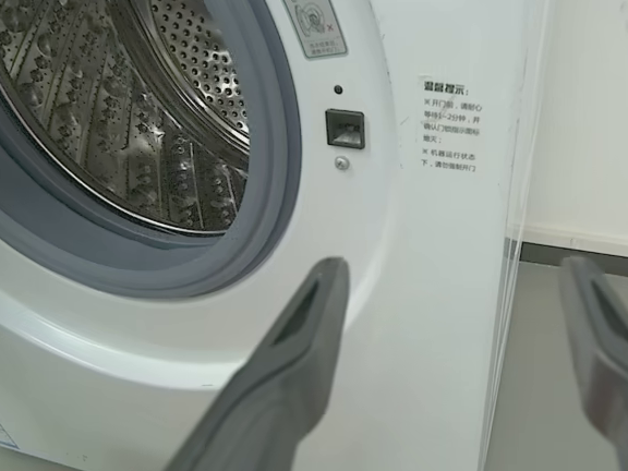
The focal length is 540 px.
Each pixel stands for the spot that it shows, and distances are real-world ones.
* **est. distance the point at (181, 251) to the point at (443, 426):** 26.4cm
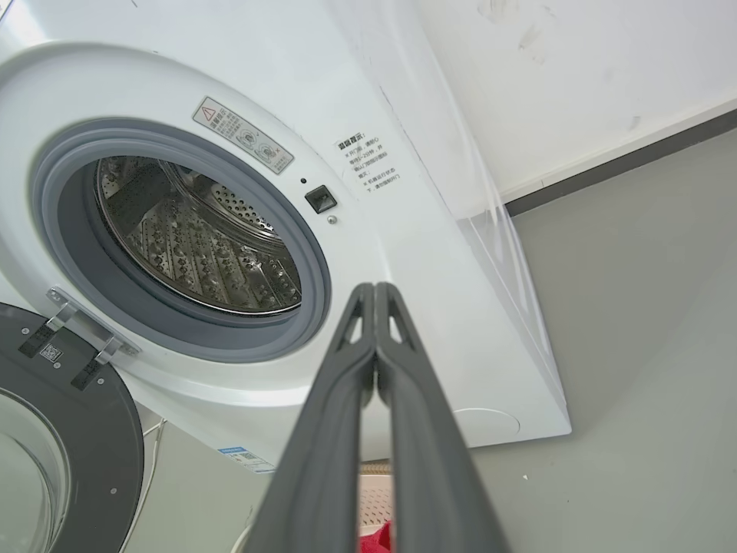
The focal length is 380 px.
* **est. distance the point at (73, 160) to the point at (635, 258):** 84.2cm
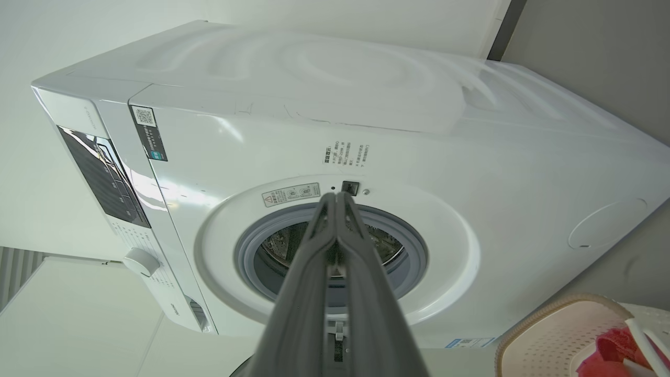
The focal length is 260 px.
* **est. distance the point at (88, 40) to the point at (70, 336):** 113.4cm
